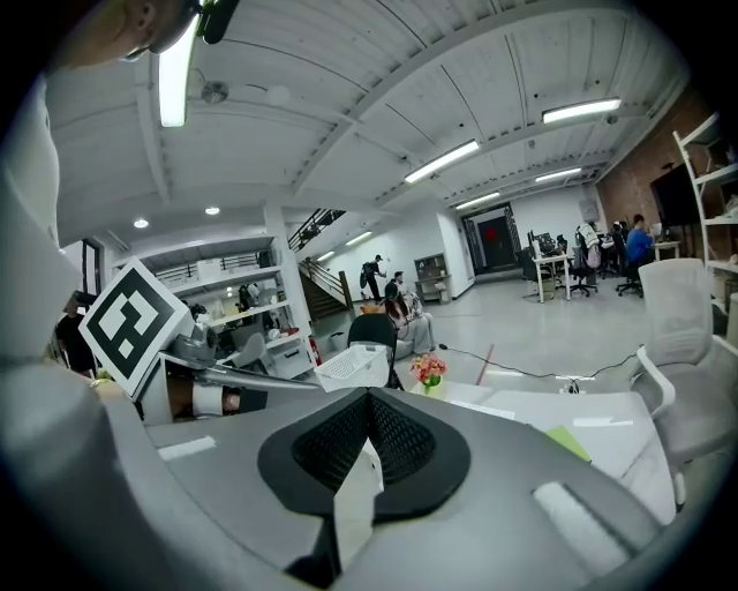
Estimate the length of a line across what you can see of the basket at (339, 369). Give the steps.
Actual span ≈ 39.3 cm
Opposite edges: (315, 371), (387, 363)
Apparent span = √((387 − 315)² + (371 − 363)²) = 72 px
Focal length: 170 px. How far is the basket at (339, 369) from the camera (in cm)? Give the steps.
Distance = focal length × actual span ÷ apparent span = 170 × 39.3 ÷ 72 = 92.8 cm
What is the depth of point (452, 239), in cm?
461.8
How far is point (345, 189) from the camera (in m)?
3.068
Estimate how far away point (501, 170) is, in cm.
288.5
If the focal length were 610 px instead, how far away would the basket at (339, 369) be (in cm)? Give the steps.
Distance = focal length × actual span ÷ apparent span = 610 × 39.3 ÷ 72 = 333.0 cm
